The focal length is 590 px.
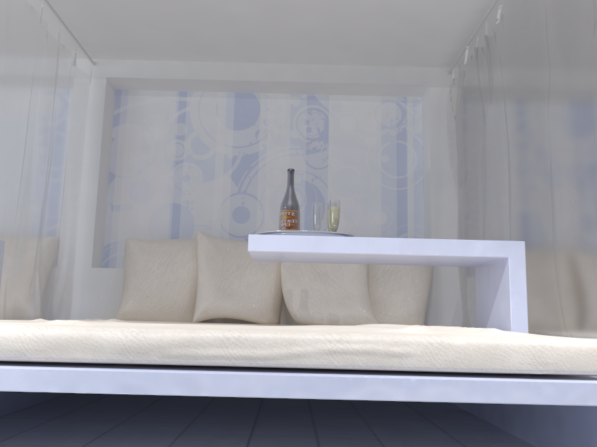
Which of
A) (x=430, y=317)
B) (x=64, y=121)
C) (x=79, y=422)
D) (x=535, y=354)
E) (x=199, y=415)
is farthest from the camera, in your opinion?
(x=430, y=317)

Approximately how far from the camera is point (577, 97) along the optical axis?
205 cm

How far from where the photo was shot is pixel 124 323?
6.19ft

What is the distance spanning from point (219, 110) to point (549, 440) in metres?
2.71

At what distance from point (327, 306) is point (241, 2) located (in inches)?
64.4

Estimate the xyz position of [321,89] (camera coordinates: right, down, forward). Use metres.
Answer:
(0.14, -0.86, 3.78)

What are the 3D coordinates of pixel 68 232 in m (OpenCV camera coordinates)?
(-1.30, 0.05, 3.31)

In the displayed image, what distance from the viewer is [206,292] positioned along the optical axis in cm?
321

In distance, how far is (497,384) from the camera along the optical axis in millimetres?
1421

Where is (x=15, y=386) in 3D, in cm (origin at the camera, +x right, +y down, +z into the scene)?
(-67, 39, 140)

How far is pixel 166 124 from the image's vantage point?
12.5ft

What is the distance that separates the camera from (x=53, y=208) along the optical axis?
10.2 feet

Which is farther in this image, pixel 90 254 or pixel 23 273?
pixel 90 254

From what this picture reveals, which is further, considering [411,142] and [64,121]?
[411,142]

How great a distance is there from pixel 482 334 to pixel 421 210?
2138 mm

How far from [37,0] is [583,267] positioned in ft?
9.19

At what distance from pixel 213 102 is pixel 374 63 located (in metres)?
1.06

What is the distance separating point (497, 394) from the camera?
142 cm

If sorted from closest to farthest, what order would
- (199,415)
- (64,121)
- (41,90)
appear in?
(199,415), (41,90), (64,121)

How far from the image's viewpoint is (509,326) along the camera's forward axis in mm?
2253

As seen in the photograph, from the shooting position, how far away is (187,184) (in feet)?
12.3

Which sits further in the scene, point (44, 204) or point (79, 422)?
point (44, 204)

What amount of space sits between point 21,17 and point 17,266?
1135 mm
